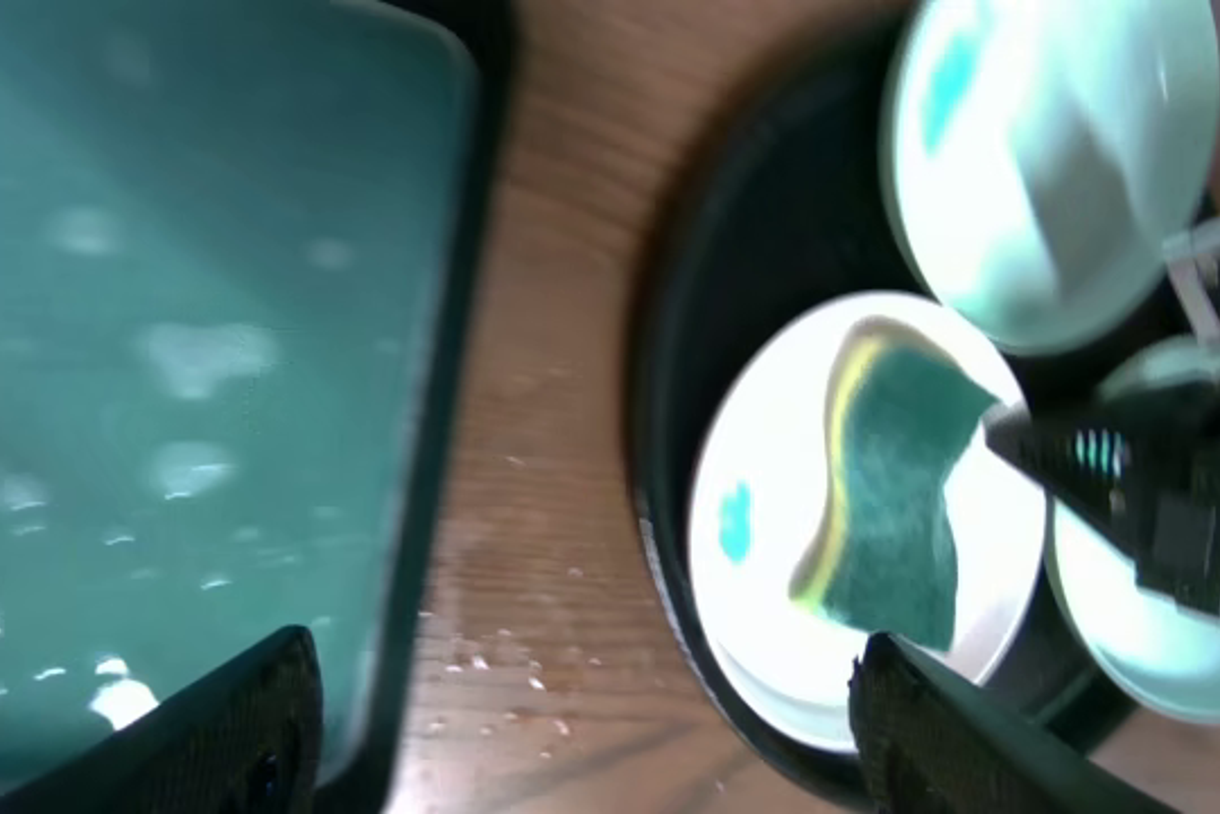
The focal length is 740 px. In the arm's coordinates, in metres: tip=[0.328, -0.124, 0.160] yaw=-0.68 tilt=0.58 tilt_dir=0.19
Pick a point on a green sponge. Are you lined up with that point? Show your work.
Green sponge: at (877, 573)
Spot straight below the gripper: (395, 498)
Gap right in the picture ≈ 0.190 m
Gap up in the picture ≈ -0.036 m
Picture right, in the arm's axes = (cos(yaw), sin(yaw)) = (cos(-0.68), sin(-0.68)) = (0.778, -0.629)
Picture up, in the arm's axes = (-sin(yaw), cos(yaw)) = (0.629, 0.778)
Move = gap right × picture right + gap up × picture up = 0.190 × (0.778, -0.629) + (-0.036) × (0.629, 0.778) = (0.125, -0.148) m
Goal = tip + move = (0.328, -0.124) + (0.125, -0.148) = (0.453, -0.272) m
Distance to move = √(0.125² + (-0.148)²) = 0.194 m
Lined up (within 0.02 m)? 0.194 ≥ 0.02, so no
